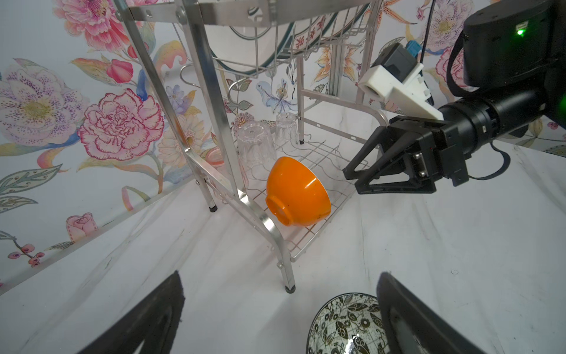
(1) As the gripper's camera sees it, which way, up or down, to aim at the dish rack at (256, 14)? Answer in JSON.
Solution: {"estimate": "up"}
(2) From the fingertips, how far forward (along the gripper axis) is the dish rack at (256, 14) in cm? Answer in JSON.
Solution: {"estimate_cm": 7.8}
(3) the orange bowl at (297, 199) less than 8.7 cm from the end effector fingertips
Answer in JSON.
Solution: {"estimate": false}
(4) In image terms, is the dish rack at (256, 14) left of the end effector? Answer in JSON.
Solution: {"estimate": true}
